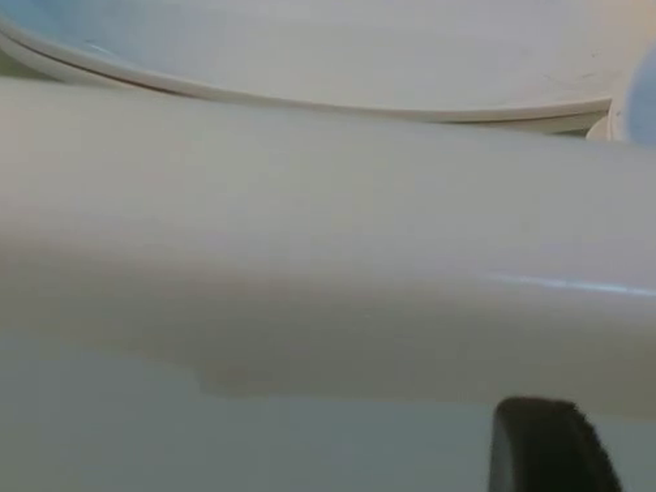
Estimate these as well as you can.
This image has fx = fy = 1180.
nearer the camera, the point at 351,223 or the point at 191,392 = the point at 351,223
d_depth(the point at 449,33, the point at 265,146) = 12 inches
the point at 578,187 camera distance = 5 inches
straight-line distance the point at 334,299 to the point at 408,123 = 1 inch
